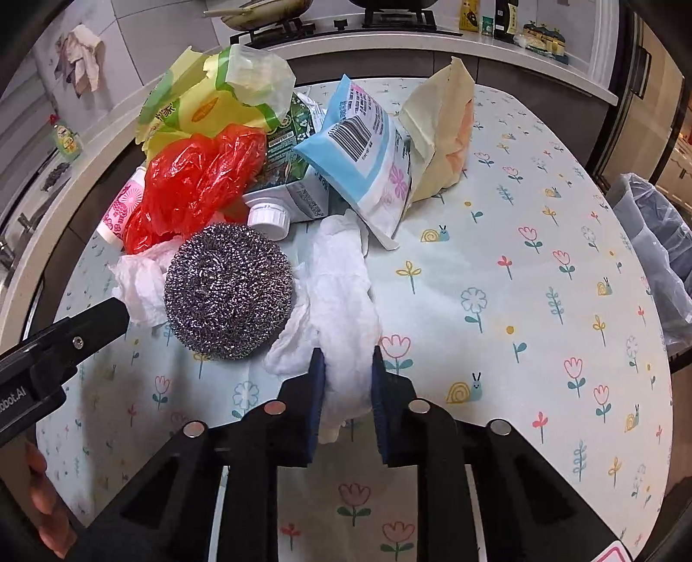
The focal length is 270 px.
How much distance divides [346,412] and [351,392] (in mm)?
10

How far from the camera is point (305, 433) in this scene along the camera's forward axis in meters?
0.071

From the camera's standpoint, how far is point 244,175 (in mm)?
145

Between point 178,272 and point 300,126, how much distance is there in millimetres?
139

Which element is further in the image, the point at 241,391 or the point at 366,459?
the point at 241,391

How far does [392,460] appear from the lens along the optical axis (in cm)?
6.5

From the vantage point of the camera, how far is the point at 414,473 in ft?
0.330

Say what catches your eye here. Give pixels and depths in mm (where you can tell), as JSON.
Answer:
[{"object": "green carton", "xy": [299, 173], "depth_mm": 144}, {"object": "blue-and-white pouch", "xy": [368, 156], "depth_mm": 135}, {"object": "flowered counter", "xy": [519, 303], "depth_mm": 134}, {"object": "steel wool scourer", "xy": [228, 291], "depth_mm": 117}, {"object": "pale yellow bag", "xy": [446, 126], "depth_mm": 127}, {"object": "lined bin", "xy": [662, 251]}]

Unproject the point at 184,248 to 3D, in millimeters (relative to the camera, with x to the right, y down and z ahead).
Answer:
(-92, -24, 129)

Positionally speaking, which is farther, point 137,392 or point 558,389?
point 137,392

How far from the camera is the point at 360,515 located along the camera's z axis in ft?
0.304

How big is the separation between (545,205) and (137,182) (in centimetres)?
38.3

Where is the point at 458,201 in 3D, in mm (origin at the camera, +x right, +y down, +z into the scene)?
(81, -65, 177)

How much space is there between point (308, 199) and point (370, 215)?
4.4 cm

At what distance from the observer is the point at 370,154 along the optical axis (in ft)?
0.446

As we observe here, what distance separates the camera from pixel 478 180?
0.613ft

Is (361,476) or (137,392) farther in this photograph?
(137,392)

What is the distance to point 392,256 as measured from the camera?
160 millimetres
